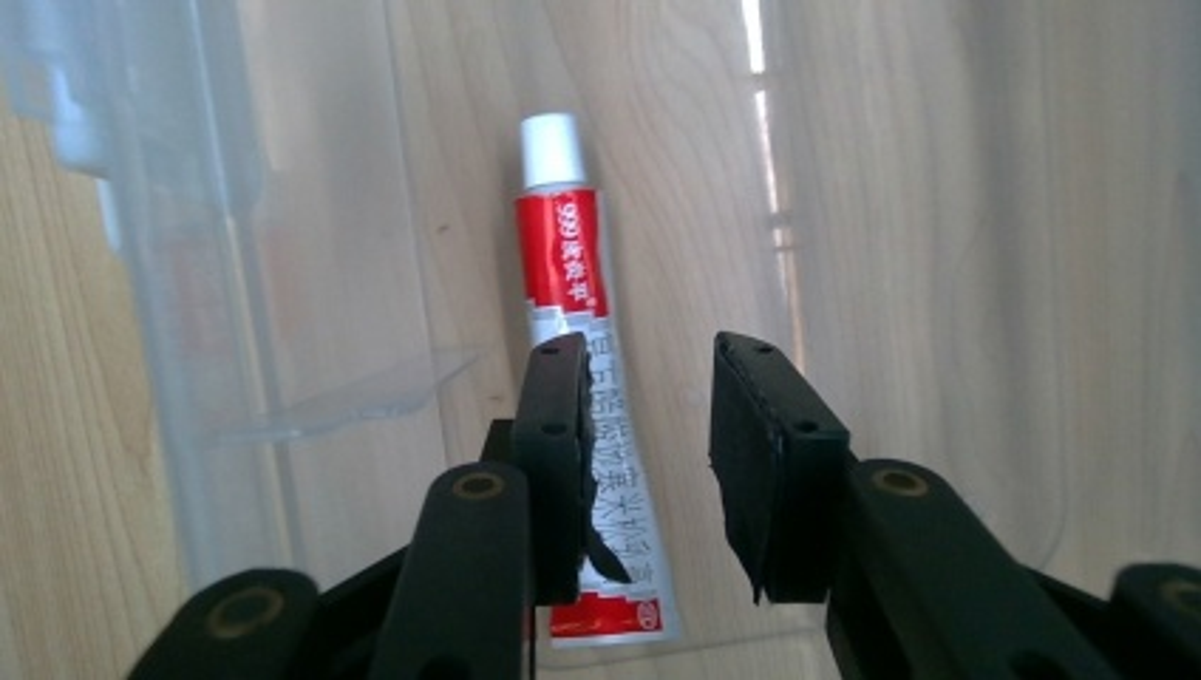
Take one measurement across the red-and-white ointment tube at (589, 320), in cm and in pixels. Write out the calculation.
Actual size ≈ 12.7 cm
Edges: (573, 120), (615, 640)
Size in the image = √((615 − 573)² + (640 − 120)²) = 522 px
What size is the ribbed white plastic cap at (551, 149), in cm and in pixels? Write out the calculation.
Actual size ≈ 1.5 cm
Edges: (547, 114), (555, 181)
Size in the image = √((555 − 547)² + (181 − 114)²) = 67 px
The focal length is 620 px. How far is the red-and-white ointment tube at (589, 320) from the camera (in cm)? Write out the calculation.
Depth = focal length × actual size / size in the image = 620 × 12.7 / 522 = 15.1 cm
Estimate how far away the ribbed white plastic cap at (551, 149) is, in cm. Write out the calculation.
Depth = focal length × actual size / size in the image = 620 × 1.5 / 67 = 13.9 cm
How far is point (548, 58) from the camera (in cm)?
15.5
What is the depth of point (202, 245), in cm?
15.4
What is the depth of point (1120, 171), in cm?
16.8
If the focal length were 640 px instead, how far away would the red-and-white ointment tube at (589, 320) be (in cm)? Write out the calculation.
Depth = focal length × actual size / size in the image = 640 × 12.7 / 522 = 15.6 cm
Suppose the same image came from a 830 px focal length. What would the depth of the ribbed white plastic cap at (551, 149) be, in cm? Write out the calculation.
Depth = focal length × actual size / size in the image = 830 × 1.5 / 67 = 18.6 cm
